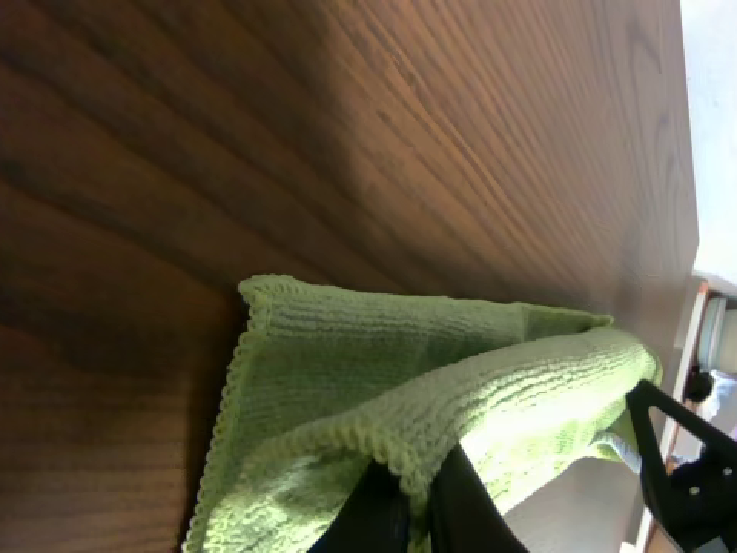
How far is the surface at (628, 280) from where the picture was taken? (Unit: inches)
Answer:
About 16.6 inches
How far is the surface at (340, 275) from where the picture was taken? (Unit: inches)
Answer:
About 5.3 inches
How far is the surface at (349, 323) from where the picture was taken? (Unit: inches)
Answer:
About 5.1 inches
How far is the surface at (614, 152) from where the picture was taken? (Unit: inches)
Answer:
About 12.3 inches
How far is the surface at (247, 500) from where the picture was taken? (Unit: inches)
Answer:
About 4.4 inches
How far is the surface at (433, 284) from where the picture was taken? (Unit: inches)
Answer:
About 6.8 inches
